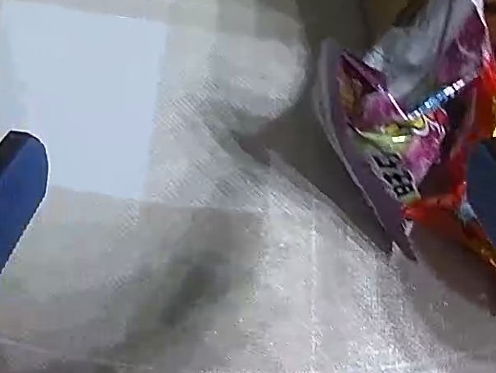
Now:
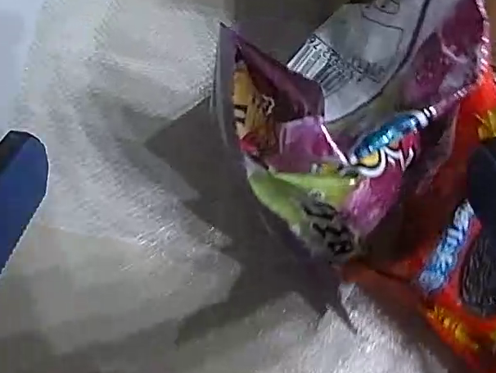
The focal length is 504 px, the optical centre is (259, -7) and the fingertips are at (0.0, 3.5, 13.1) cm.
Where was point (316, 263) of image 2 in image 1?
[384, 206]
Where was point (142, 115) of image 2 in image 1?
[249, 117]
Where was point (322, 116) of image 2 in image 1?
[388, 92]
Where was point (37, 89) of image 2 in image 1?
[168, 105]
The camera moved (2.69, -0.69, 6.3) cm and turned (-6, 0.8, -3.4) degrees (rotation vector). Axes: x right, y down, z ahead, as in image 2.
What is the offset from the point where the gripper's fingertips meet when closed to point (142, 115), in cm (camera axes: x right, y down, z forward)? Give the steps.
In image 1: (249, 117)
Lens distortion: small
Without the rotation = (249, 117) rotated by (6, -0.8, 3.4) degrees = (237, 61)
Disparity in x = 237 − 142 = 95 px
Pixels from centre = 237 − 259 = -22 px
Depth = (focal length × move right − pixels from centre × move ahead) / disparity = (504 × 2.69 − (-22) × 6.3) / 95 = (1355.76 − (-138.6)) / 95 = 1494.36 / 95 = 15.7 cm
Right of the camera ≈ -3.8 cm
Down from the camera ≈ 4.0 cm
From the fingertips = (right, down, depth) − fingertips = (-3.8, 4.0, 15.7) − (0.0, 3.5, 13.1) = (-3.8, 0.5, 2.6) cm
Between the fingers? no
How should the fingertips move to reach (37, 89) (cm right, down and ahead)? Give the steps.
In image 1: (168, 105)
Lens distortion: too large to triangulate
Estimated depth ≈ 14.6 cm
Right of the camera ≈ -7.0 cm
Down from the camera ≈ 3.0 cm
From the fingertips = (right, down, depth) − fingertips = (-7.0, 3.0, 14.6) − (0.0, 3.5, 13.1) = (-7.0, -0.5, 1.5) cm
Between the fingers? no
